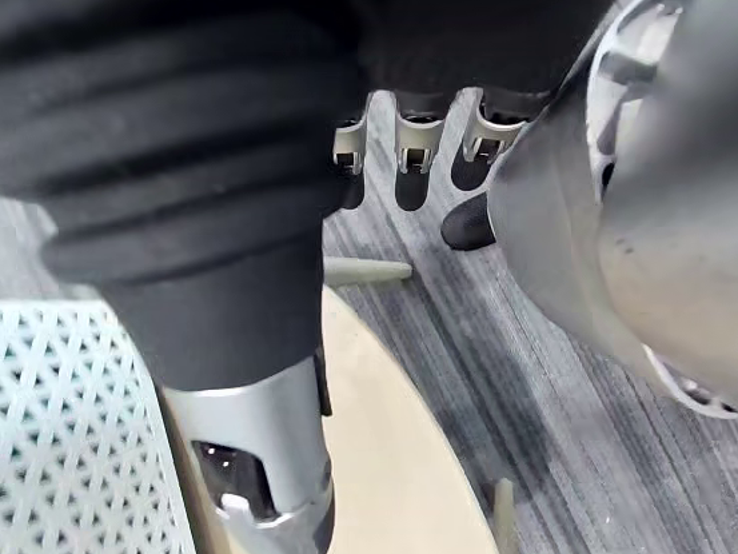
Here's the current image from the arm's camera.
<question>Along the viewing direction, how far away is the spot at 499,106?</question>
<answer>around 0.113 metres</answer>
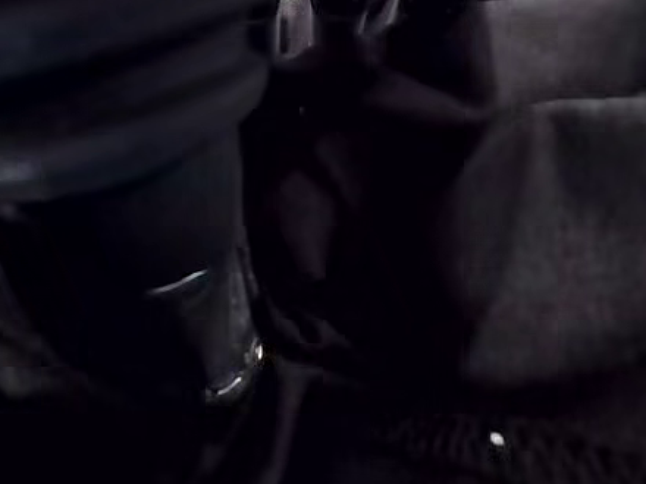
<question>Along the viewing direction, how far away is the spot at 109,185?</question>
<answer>around 0.061 metres</answer>
